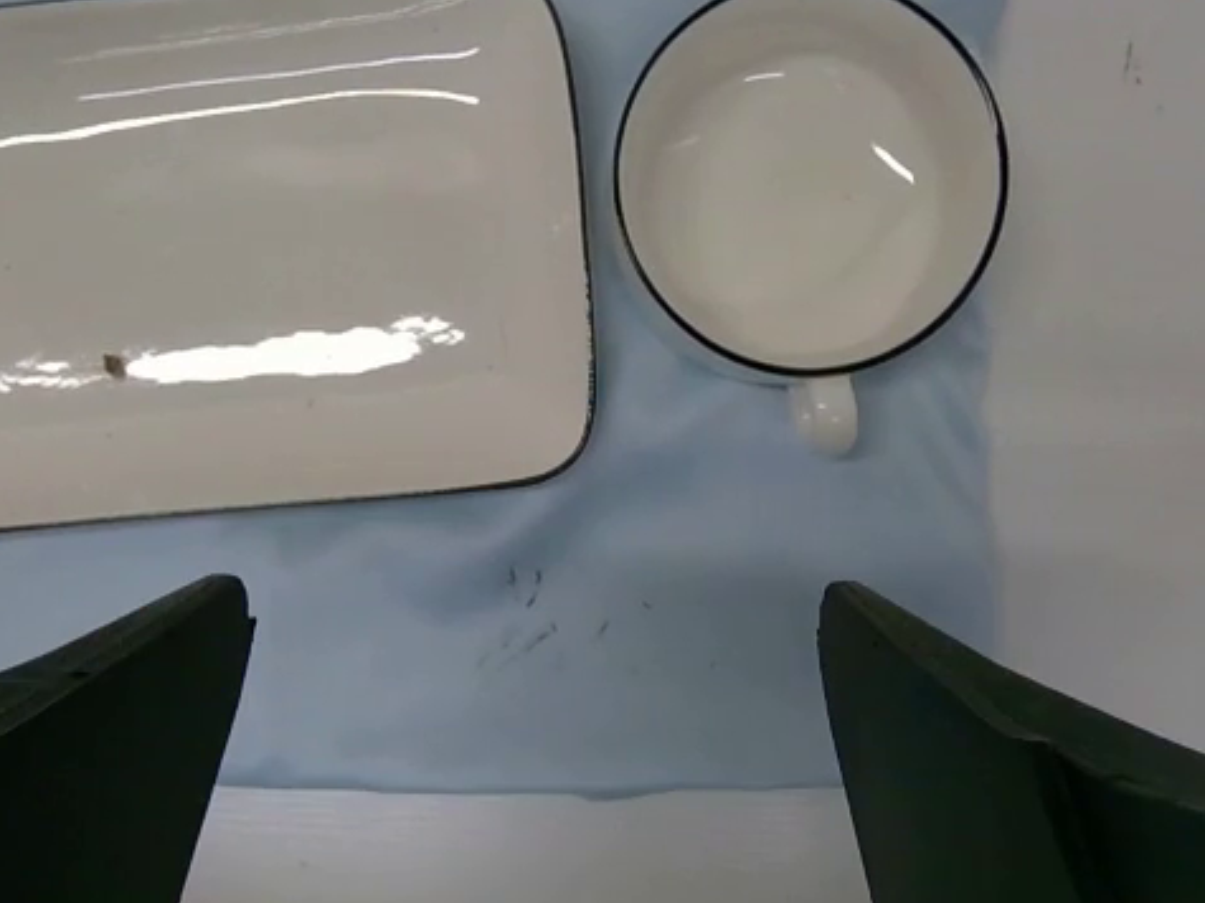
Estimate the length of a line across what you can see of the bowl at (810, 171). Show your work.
Real span ≈ 10.6 cm
Edges: (653, 56), (962, 298)
Span in pixels = √((962 − 653)² + (298 − 56)²) = 392 px
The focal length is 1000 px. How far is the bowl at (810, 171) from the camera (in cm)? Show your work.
Distance from the camera = focal length × real span / span in pixels = 1000 × 10.6 / 392 = 27.0 cm
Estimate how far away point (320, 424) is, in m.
0.304
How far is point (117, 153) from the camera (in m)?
0.304
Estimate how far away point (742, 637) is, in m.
0.318
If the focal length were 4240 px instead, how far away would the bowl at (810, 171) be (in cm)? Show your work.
Distance from the camera = focal length × real span / span in pixels = 4240 × 10.6 / 392 = 114.7 cm
